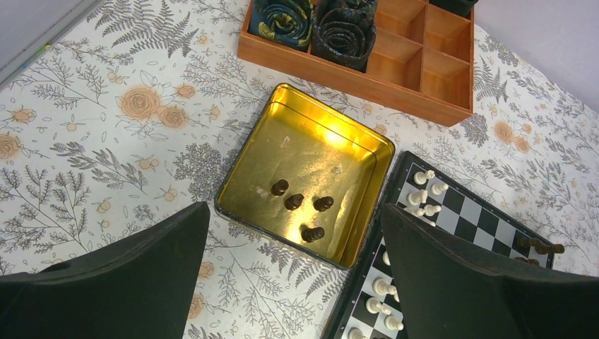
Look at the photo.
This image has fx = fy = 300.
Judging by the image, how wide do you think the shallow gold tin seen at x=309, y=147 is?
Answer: Something like 17.8 cm.
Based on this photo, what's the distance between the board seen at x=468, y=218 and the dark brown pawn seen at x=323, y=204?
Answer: They're about 22.5 cm apart.
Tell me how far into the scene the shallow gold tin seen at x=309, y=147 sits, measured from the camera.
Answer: 40.6 cm from the camera.
